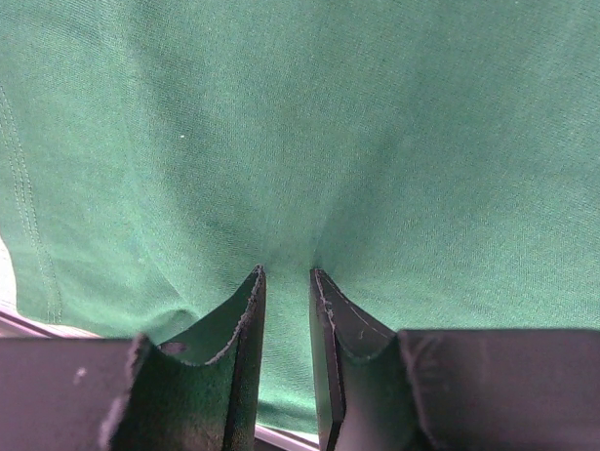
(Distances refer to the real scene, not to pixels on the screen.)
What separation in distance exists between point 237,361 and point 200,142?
0.092 metres

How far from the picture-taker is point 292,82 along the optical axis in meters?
0.118

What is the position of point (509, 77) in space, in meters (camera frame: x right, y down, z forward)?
(0.056, -0.040, 0.102)

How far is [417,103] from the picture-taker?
112 mm

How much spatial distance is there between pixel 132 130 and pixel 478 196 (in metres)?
0.123

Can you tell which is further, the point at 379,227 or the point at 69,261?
the point at 69,261

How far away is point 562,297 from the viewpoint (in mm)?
127

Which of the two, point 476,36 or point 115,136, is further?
point 115,136

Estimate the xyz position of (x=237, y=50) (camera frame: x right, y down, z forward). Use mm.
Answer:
(-19, -54, 118)

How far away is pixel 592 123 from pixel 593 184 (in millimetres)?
18

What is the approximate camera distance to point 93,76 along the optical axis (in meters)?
0.136

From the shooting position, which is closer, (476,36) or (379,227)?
(476,36)

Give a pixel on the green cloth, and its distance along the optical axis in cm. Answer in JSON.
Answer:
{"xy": [307, 140], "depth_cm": 12.6}

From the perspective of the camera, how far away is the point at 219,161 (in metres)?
0.138

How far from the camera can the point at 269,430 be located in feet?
0.720

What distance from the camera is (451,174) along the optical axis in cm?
11.8

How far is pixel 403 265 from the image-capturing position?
138 mm

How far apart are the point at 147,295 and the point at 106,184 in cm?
5.6
